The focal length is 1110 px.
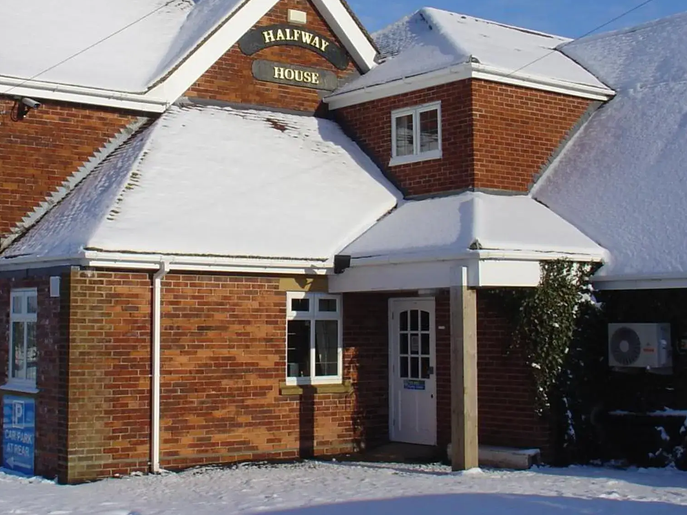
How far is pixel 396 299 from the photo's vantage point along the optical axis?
17.1 meters

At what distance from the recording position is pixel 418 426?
16905 mm

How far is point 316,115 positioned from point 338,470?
724 centimetres

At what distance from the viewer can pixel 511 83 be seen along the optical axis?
17590mm

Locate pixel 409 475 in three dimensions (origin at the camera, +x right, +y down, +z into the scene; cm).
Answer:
(81, 271, 1420)

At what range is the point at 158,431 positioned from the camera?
14410 millimetres

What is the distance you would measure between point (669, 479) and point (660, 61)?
814 centimetres

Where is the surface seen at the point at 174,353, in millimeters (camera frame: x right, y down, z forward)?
(-2226, 1275, 14684)

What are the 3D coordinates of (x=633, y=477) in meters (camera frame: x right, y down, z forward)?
(3.48, 2.64, 13.96)

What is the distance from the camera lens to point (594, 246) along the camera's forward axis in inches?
618

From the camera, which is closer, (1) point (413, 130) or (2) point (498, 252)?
(2) point (498, 252)

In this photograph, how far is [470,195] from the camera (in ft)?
54.9

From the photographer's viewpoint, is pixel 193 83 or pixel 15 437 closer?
pixel 15 437

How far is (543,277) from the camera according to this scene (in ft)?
49.1

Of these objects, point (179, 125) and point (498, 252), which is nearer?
point (498, 252)

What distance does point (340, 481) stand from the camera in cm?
1362

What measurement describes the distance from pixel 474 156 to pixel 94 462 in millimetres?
7199

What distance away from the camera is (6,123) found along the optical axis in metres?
16.0

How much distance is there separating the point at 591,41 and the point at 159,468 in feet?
38.7

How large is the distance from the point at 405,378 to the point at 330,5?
6.97 meters

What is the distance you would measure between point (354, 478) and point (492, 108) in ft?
21.1
